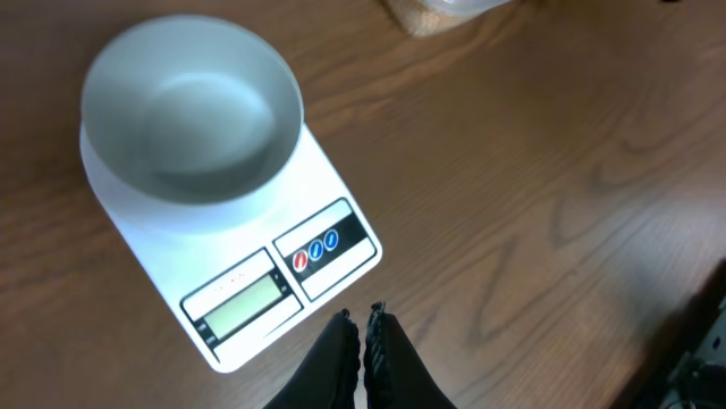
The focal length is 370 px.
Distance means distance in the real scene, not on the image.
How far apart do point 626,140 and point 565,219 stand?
0.512 feet

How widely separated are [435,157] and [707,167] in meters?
0.414

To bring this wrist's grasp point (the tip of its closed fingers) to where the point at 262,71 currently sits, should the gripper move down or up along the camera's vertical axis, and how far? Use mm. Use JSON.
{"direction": "up", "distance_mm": 124}

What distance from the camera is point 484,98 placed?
394 mm

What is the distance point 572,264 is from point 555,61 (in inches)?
9.50

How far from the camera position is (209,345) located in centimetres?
24.9

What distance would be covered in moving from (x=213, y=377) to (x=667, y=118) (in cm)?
60.6

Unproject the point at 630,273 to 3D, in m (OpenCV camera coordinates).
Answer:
(0.294, 0.076, 0.406)

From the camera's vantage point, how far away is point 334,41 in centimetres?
34.9

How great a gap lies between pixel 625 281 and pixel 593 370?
10.7 centimetres

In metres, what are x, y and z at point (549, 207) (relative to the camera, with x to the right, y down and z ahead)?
(0.195, 0.002, 0.390)

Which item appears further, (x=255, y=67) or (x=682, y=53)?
(x=682, y=53)

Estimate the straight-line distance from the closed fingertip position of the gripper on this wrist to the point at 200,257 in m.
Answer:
0.194

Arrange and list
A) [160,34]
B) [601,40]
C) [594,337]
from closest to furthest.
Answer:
[160,34] → [594,337] → [601,40]

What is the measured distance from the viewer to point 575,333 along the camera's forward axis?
36.7cm

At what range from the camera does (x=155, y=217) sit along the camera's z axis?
23.8cm

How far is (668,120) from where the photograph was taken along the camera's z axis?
0.485m

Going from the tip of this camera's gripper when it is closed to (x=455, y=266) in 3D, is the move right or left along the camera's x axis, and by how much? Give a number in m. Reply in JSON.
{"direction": "right", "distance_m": 0.083}

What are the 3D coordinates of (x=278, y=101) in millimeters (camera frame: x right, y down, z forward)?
(-61, -71, 255)

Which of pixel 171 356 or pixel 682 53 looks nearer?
pixel 171 356

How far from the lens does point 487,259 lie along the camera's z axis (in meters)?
0.352

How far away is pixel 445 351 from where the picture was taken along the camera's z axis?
0.319 m

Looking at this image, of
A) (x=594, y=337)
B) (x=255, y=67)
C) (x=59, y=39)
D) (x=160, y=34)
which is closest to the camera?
(x=160, y=34)

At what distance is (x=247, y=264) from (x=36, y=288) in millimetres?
134

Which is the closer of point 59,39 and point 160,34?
point 160,34

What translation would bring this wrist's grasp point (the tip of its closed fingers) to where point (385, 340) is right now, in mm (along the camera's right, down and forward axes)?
(5, -5, -18)

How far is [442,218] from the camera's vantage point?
1.135ft
